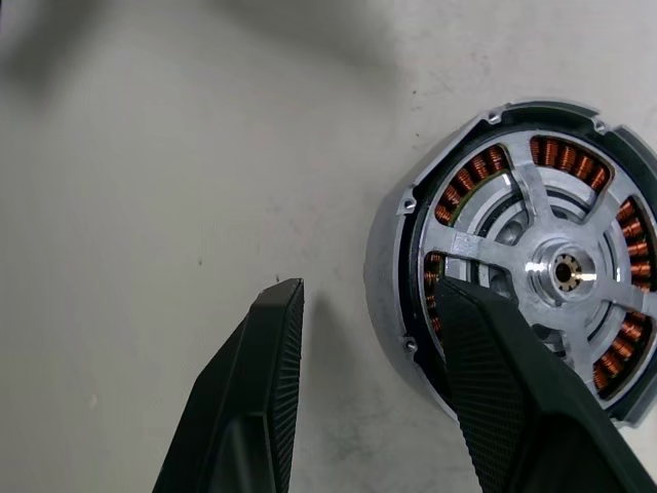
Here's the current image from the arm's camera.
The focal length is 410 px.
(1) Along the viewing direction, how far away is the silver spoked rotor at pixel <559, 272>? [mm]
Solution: The depth is 116 millimetres.
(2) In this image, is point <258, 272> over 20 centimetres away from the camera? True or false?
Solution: false
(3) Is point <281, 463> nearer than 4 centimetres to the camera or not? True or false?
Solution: false
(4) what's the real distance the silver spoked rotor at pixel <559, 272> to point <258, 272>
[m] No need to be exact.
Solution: Roughly 0.09 metres in a straight line.
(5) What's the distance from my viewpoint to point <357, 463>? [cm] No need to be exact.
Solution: 13 centimetres, roughly.
